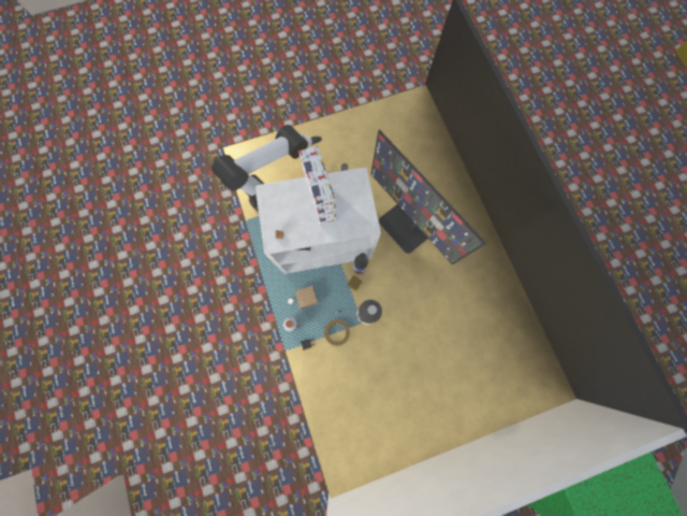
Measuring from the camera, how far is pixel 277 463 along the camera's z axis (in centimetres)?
194.7

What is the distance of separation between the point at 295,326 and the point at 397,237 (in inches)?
23.95

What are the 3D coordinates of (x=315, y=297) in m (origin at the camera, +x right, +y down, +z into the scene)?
(-0.122, 0.168, 1.412)

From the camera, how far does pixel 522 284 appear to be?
4.851ft

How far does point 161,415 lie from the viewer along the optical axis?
2.005m

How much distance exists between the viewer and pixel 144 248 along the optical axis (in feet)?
7.343

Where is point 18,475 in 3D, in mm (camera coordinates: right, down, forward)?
(-1832, 1226, 1858)

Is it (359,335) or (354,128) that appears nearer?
(359,335)

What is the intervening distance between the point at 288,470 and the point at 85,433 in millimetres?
1244

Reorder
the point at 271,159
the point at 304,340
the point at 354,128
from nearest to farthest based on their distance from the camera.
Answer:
1. the point at 271,159
2. the point at 304,340
3. the point at 354,128

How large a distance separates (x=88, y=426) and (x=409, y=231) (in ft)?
7.280

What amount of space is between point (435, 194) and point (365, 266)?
0.411m

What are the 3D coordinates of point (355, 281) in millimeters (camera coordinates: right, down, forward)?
(54, 101, 1437)

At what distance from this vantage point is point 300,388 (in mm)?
1385

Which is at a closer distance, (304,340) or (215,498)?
(304,340)

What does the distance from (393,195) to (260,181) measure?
1.908 ft

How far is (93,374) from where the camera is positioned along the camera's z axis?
205.7cm

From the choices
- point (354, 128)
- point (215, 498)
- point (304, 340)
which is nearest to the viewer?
point (304, 340)

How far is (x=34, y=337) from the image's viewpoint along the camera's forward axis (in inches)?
82.98

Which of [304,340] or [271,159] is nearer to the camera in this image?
[271,159]

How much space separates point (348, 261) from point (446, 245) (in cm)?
43.3

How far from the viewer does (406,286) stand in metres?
1.482

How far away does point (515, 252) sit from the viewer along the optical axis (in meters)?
1.444
